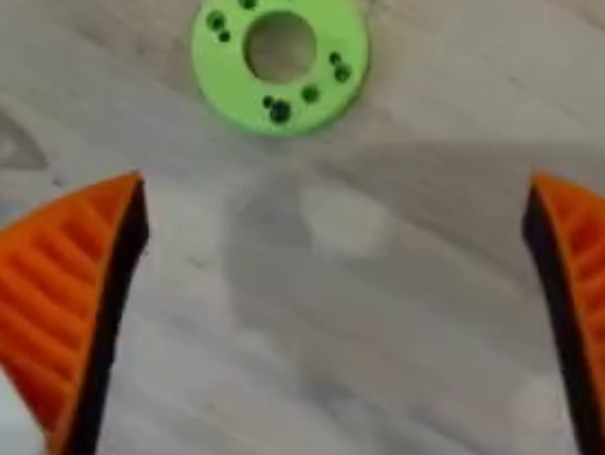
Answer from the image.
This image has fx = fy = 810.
Point (229, 318) lies at roughly 43.8 centimeters from the camera.
Point (342, 294) lies at roughly 43.5 centimeters from the camera.
Point (470, 21) lies at roughly 42.0 centimeters from the camera.
Point (140, 300) lies at roughly 43.8 centimeters from the camera.
Point (349, 433) lies at roughly 44.2 centimeters from the camera.
